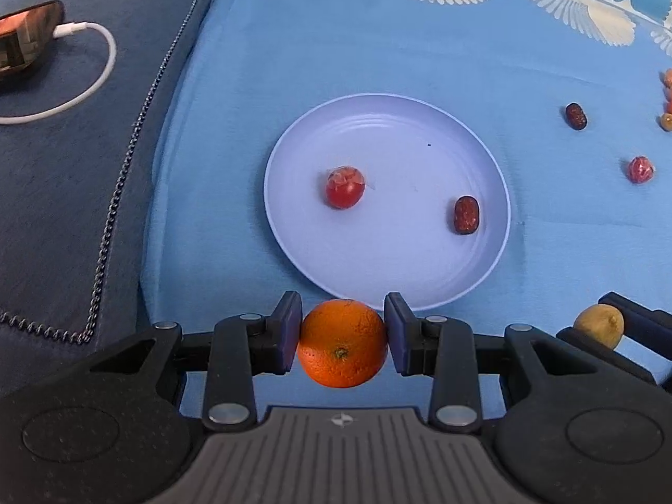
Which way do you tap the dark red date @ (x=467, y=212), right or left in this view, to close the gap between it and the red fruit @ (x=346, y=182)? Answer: left
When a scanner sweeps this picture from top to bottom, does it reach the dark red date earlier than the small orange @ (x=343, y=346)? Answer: yes
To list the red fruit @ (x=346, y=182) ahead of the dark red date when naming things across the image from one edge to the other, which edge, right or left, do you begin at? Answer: left
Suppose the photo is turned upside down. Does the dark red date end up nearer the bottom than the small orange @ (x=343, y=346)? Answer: yes
